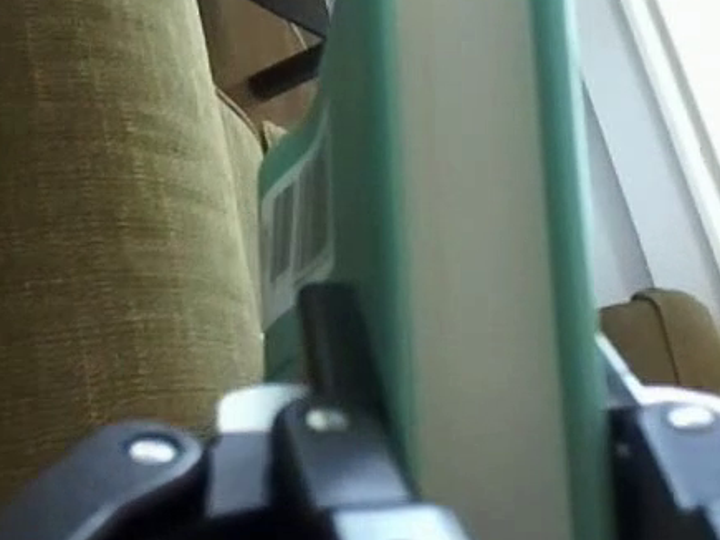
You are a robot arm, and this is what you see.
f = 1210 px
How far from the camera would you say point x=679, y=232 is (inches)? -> It's about 107.7 inches away.
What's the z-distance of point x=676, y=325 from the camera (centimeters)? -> Roughly 237.1 centimeters from the viewpoint.
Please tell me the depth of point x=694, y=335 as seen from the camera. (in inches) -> Estimated at 94.5 inches.
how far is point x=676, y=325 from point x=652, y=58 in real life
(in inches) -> approx 27.8 inches
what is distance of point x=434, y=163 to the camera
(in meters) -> 0.138 meters.
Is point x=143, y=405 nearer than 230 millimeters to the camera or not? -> No.
